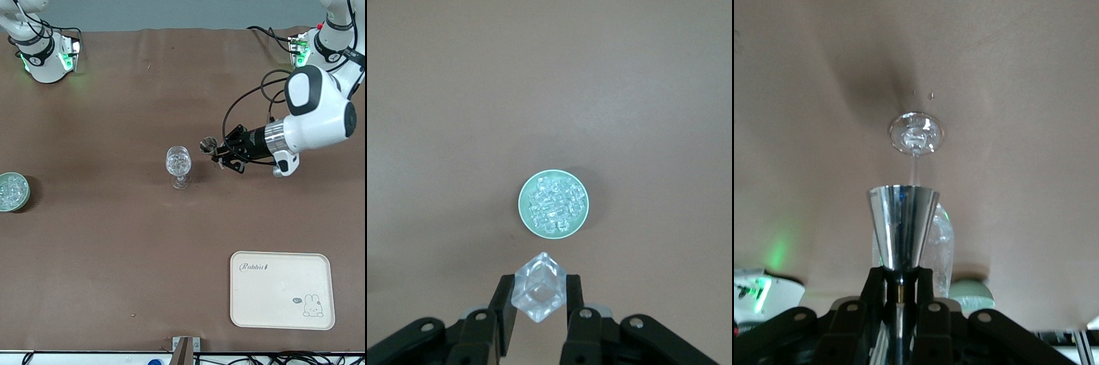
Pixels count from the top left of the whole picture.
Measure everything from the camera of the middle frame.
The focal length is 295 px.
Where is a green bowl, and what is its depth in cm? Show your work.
Pixel: (552, 202)
Opposite edges: (518, 204), (588, 204)
Size in pixels = 588 − 518 = 70 px
Physical size ≈ 13.7 cm
Distance from the camera = focal length × physical size ÷ size in pixels = 295 × 13.7 ÷ 70 = 57.7 cm
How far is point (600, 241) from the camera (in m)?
0.620
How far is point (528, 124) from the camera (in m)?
0.597
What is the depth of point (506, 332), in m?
0.130
